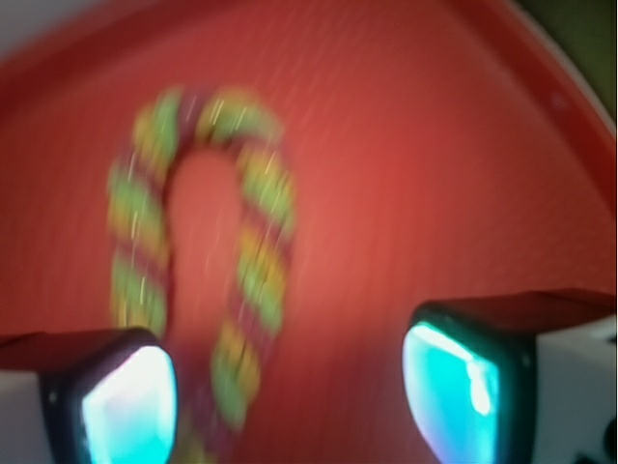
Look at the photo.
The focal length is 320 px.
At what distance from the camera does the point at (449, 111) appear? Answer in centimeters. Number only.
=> 14.4
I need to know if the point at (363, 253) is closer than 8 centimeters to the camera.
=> No
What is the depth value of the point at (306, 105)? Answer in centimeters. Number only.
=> 13.8
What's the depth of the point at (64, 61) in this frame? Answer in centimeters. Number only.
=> 13.0
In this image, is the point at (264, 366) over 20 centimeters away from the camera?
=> No
